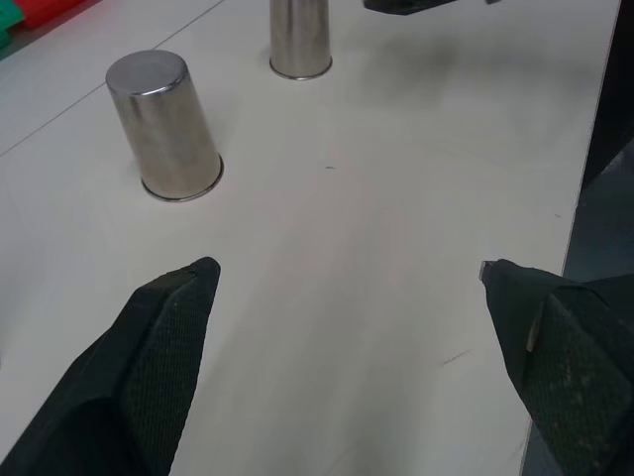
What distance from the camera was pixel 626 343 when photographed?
6.2 centimetres

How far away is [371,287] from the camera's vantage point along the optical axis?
227mm

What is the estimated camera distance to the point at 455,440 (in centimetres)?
18.2

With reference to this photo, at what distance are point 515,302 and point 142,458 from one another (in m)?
0.077

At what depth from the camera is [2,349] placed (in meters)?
0.211

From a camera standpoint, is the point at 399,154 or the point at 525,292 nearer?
the point at 525,292

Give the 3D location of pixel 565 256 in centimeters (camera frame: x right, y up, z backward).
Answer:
(15.5, -1.0, -24.2)

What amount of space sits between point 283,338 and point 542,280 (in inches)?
5.91

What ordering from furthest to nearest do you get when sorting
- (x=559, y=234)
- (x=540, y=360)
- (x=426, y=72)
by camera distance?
1. (x=426, y=72)
2. (x=559, y=234)
3. (x=540, y=360)

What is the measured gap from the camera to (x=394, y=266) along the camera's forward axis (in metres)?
0.236

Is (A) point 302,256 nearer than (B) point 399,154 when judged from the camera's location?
Yes

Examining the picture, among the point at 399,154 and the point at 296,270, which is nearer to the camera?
the point at 296,270

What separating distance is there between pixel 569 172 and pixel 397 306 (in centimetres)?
17.4

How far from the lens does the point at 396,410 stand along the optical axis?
19.0 cm

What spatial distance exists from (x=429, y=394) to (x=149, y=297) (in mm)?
162

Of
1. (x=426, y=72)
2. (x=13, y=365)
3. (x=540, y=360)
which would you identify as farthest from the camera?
(x=426, y=72)

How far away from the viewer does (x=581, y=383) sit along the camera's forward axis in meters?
0.065

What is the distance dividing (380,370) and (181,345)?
5.67 inches

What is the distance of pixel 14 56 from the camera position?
14.41 inches

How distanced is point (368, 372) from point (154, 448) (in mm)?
149

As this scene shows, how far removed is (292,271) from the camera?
0.768 feet

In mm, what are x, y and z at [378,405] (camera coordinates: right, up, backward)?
(30, -81, -191)

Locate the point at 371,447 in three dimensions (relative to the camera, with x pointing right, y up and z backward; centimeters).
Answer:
(2.5, -9.7, -18.1)
